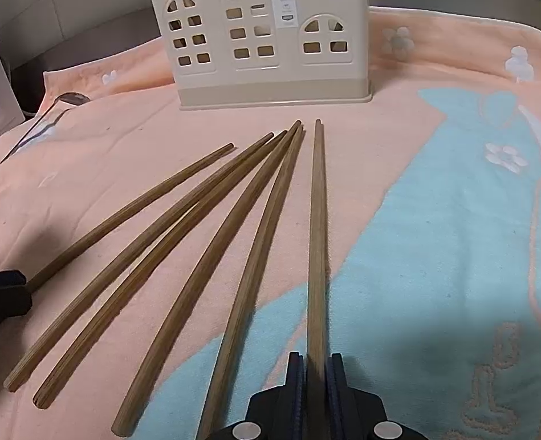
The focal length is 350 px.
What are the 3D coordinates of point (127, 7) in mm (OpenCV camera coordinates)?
(-222, -329, 432)

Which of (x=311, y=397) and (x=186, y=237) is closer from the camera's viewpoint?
(x=311, y=397)

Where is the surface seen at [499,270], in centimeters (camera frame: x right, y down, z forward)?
(10.7, 2.0, 13.8)

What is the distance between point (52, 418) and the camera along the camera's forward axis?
12.0cm

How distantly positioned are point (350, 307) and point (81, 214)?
204 mm

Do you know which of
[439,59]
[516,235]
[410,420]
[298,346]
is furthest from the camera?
[439,59]

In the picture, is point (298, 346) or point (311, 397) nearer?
point (311, 397)

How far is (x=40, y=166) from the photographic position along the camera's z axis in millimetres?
328

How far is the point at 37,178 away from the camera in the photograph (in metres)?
0.313

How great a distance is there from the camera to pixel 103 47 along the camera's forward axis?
0.459 meters

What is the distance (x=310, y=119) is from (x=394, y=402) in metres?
0.228

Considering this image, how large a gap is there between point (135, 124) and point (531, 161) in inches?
14.23

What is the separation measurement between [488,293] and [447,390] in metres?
0.052

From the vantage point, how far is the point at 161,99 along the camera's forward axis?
1.286ft

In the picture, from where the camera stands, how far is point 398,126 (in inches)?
10.06

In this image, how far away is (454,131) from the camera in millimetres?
242

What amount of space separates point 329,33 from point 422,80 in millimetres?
131

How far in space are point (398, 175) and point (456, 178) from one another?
3.8 cm

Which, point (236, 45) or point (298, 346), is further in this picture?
point (236, 45)

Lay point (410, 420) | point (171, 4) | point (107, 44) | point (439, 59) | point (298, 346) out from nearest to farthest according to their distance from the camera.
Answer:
point (410, 420) < point (298, 346) < point (171, 4) < point (439, 59) < point (107, 44)

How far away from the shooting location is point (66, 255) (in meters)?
0.199

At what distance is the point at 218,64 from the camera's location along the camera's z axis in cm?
30.2

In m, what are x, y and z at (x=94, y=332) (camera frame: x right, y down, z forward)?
(-0.088, 0.051, 0.150)
